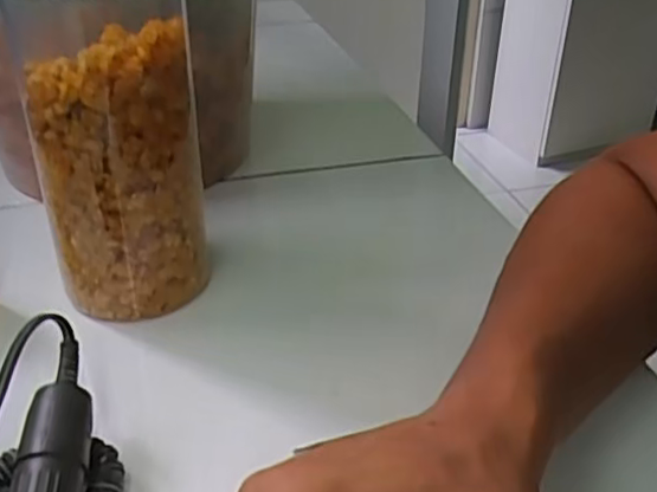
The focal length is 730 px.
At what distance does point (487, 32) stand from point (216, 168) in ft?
8.094

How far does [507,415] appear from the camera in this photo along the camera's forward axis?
257 mm

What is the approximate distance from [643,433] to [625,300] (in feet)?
0.238

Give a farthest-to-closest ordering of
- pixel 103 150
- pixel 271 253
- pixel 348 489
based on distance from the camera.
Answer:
1. pixel 271 253
2. pixel 103 150
3. pixel 348 489

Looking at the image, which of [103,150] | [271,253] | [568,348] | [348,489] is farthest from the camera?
[271,253]

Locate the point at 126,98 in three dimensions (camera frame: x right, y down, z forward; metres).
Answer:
(-0.097, -0.071, 0.343)

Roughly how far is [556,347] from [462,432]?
0.236ft

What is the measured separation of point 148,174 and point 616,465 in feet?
0.876

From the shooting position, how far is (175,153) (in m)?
0.378

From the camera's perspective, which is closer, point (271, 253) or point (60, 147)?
point (60, 147)

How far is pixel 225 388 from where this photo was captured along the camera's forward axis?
375mm

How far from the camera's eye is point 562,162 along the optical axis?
2.438 metres

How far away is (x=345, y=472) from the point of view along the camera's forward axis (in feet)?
0.707

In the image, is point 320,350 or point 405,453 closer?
point 405,453

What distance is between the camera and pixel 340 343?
0.406 m

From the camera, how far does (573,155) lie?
7.994 ft

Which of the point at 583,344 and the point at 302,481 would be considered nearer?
the point at 302,481

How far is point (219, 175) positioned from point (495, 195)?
1768 millimetres

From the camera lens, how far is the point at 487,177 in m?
2.269

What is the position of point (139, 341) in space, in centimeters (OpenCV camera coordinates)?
(-10.5, 5.3, 40.1)

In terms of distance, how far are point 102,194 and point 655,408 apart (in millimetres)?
302

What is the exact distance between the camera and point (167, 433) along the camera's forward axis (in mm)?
347

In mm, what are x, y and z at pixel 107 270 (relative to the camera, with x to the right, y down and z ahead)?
(-121, 13, 394)
